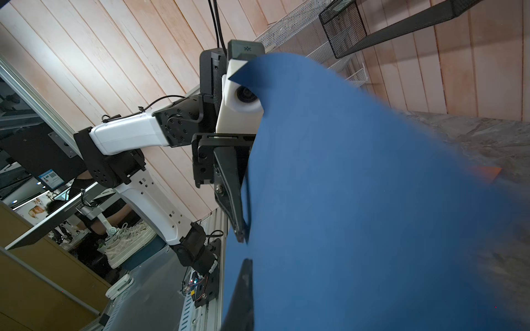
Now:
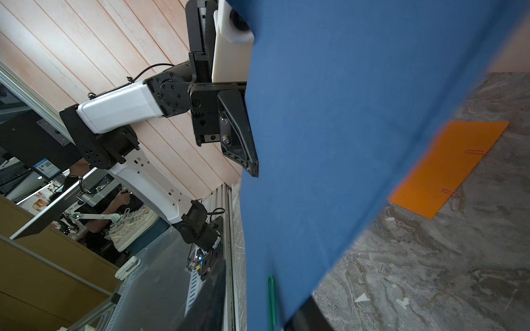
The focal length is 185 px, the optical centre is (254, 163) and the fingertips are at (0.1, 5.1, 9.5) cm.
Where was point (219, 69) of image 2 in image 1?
[222, 126]
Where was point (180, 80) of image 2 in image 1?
[186, 117]
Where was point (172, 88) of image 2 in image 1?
[178, 123]
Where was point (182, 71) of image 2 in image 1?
[189, 107]
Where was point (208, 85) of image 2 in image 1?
[213, 138]
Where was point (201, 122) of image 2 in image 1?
[201, 169]
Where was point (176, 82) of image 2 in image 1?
[183, 119]
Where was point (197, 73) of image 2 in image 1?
[204, 112]
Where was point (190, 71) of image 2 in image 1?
[198, 109]
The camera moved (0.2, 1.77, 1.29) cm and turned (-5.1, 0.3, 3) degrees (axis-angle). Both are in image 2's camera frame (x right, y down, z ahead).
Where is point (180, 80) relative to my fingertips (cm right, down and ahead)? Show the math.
In image 1: (186, 117)
Lens distortion: small, but non-square pixels can throw off triangulation
Depth ≈ 25.2 cm
Right of the camera ≈ -10.1 cm
Down from the camera ≈ -10.5 cm
Offset = (right, down, depth) - fingertips = (-10.1, -10.5, 25.2) - (0.1, 5.1, 9.5) = (-10.2, -15.6, 15.7) cm
Would closing now pinch that exact spot? no
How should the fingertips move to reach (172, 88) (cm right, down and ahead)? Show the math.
In image 1: (178, 123)
Lens distortion: small, but non-square pixels can throw off triangulation
Depth ≈ 26.1 cm
Right of the camera ≈ -11.6 cm
Down from the camera ≈ -9.8 cm
Offset = (right, down, depth) - fingertips = (-11.6, -9.8, 26.1) - (0.1, 5.1, 9.5) = (-11.7, -14.9, 16.6) cm
Would closing now pinch that exact spot? no
